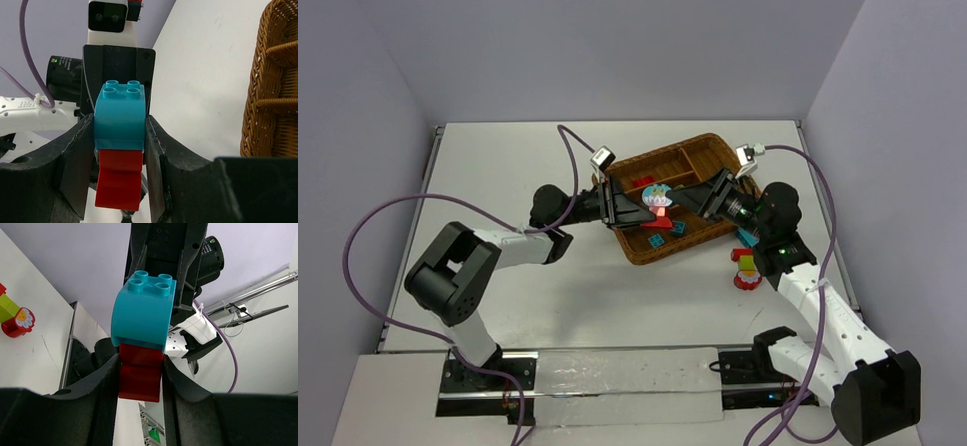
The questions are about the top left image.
Prompt: How far are the fingers' ends from the cyan brick at (x=120, y=117) (cm)?
Response: 0.9 centimeters

